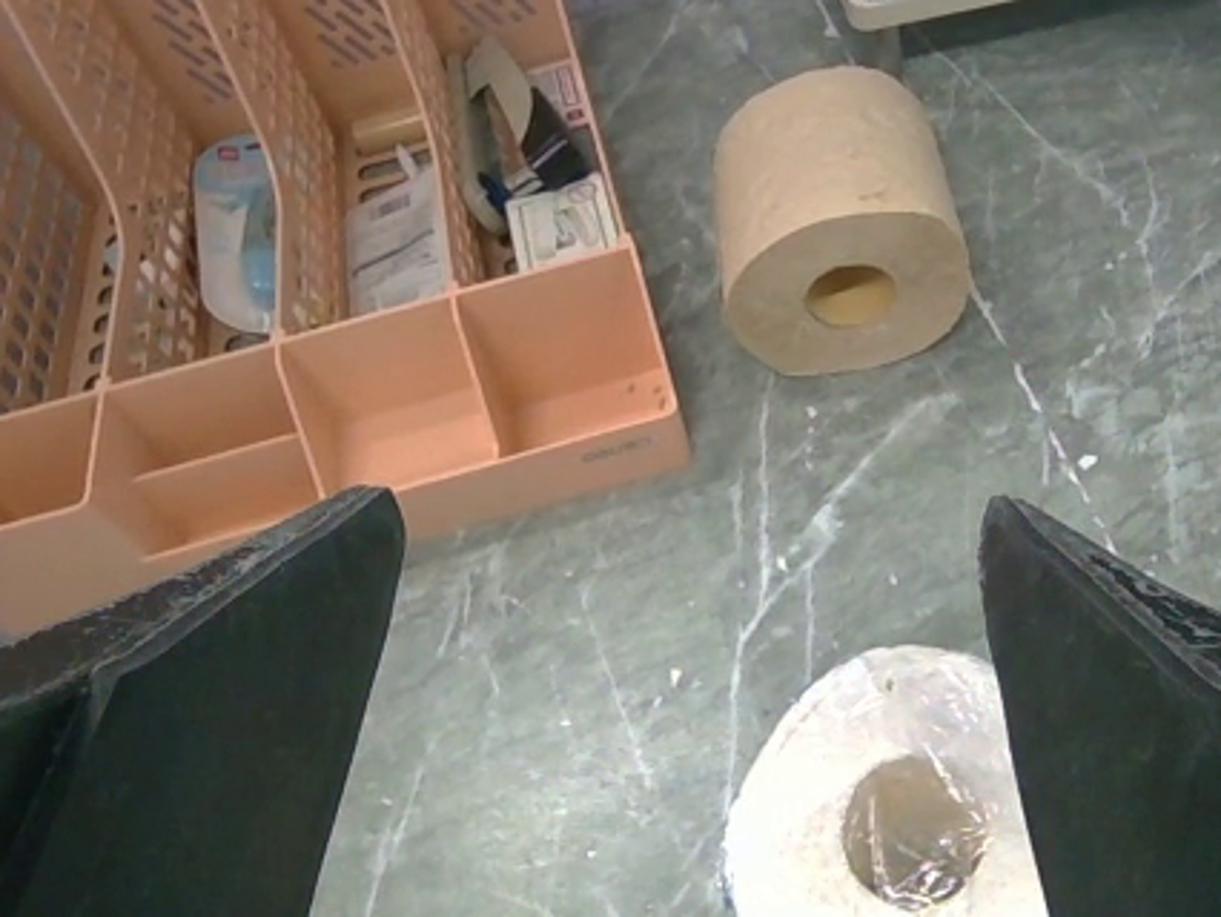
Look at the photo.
To slide the white paper towel roll at (884, 881) toward the centre of the photo, which side of it should I push, left or right? Answer: Right.
Which half of the photo should I crop off to keep the white paper towel roll at (884, 881), right or left? Answer: Left.
If a spotlight crossed the photo starting at the right edge, would it light the tan roll at (844, 256) before or after lighting the centre? Answer: Before.
Scanning this photo from bottom to top, which do you reach first, the white paper towel roll at (884, 881) or the tan roll at (844, 256)? Answer: The white paper towel roll.
If you set aside whichever of the white paper towel roll at (884, 881) and the tan roll at (844, 256) is farther from the camera, is the white paper towel roll at (884, 881) what remains? Answer: Yes.
If this photo were rotated a quarter turn anticlockwise, which part would the tan roll at (844, 256) end up in, bottom or top? Answer: Top.
